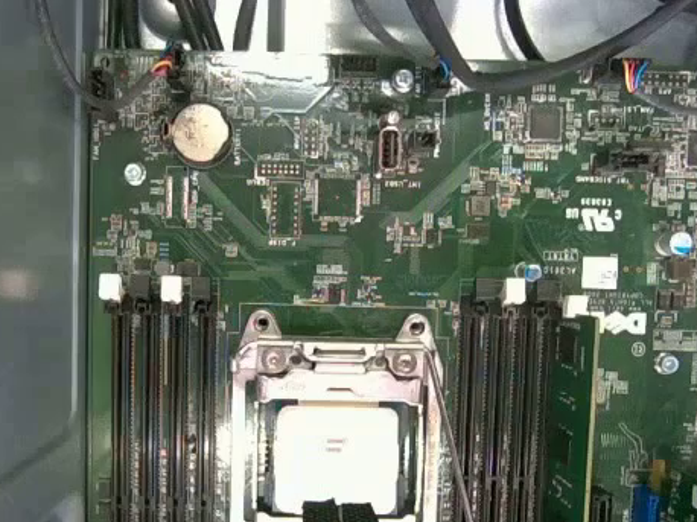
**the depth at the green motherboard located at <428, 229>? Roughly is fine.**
That's 22 cm.

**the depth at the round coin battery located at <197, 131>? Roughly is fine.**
That's 21 cm.

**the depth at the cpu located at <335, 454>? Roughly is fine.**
That's 22 cm.

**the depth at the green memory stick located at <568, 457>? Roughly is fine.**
That's 20 cm.

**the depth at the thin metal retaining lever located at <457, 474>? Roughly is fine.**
That's 22 cm.

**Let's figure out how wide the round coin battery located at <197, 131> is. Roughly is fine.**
2 cm

